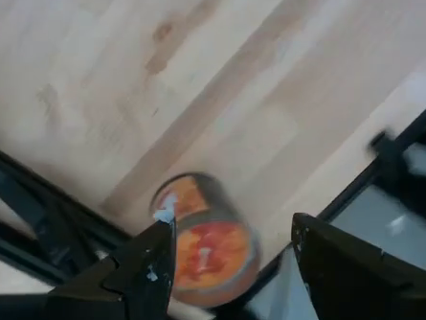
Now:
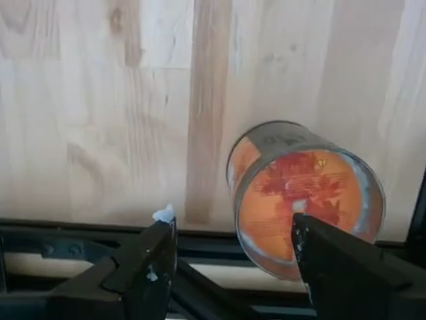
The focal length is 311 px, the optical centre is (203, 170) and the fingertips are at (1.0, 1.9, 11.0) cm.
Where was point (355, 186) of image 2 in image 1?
[243, 257]
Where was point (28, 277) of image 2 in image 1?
out of view
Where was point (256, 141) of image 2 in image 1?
[203, 191]
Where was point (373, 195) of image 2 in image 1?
[249, 267]
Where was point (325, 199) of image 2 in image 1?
[220, 256]
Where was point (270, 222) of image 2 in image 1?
[183, 254]
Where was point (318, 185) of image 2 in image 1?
[223, 245]
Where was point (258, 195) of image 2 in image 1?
[188, 231]
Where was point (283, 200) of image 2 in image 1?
[198, 242]
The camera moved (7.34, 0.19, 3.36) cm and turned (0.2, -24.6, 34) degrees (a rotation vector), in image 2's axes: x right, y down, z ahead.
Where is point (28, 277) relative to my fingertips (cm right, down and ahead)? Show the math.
In image 1: out of view, so can't triangulate
Estimated depth: about 26.5 cm
Right of the camera: about -15.1 cm
Down from the camera: about 9.2 cm
From the fingertips = (right, down, depth) - fingertips = (-15.1, 9.2, 26.5) - (1.0, 1.9, 11.0) = (-16.1, 7.3, 15.5) cm
Between the fingers? no
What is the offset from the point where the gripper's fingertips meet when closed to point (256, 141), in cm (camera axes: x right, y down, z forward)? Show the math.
In image 1: (203, 191)
Lens distortion: small
With the camera's turn undone = (203, 191) rotated by (-0.2, 24.6, -34) degrees = (351, 149)
Disparity in x = 351 - 256 = 95 px
Pixels from centre = 351 - 203 = 148 px
Depth = (focal length * move right - pixels from centre * move ahead) / disparity = (311 * 7.34 - 148 * 3.36) / 95 = (2282.74 - 497.28) / 95 = 1785.46 / 95 = 18.8 cm
Right of the camera = (x - centre x) * depth / focal length = (256 - 203) * 18.8 / 311 = 3.2 cm
Down from the camera = (y - centre y) * depth / focal length = (141 - 170) * 18.8 / 311 = -1.8 cm
From the fingertips = (right, down, depth) - fingertips = (3.2, -1.8, 18.8) - (1.0, 1.9, 11.0) = (2.2, -3.7, 7.8) cm
Between the fingers? no
